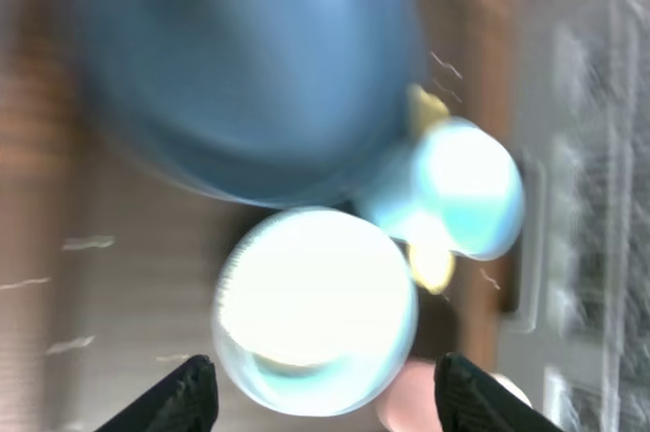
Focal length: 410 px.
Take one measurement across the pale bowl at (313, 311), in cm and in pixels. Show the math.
Physical span: about 12.3 cm
Edges: (315, 209), (315, 416)
Span in the image = 416 - 209 = 207 px
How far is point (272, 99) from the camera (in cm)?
28.0
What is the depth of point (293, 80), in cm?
28.7
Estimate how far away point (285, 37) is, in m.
0.284
